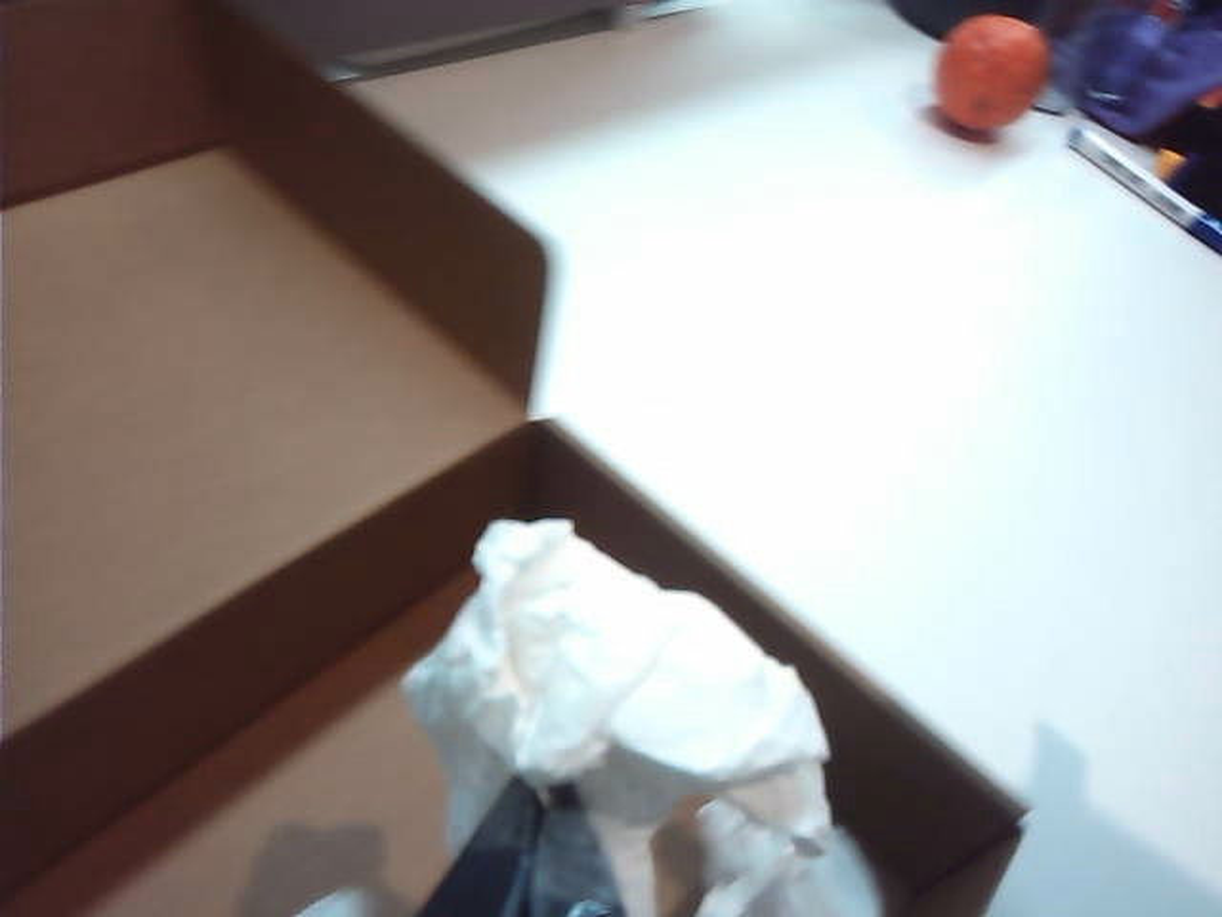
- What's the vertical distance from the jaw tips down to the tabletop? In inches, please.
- 6.8 in
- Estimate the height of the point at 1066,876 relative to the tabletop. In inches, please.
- 0.0 in
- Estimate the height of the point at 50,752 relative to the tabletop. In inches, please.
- 1.9 in
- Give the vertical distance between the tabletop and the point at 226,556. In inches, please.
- 2.3 in
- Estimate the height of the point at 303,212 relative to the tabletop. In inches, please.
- 2.4 in
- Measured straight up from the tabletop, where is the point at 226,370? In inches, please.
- 2.3 in
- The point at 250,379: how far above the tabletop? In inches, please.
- 2.3 in
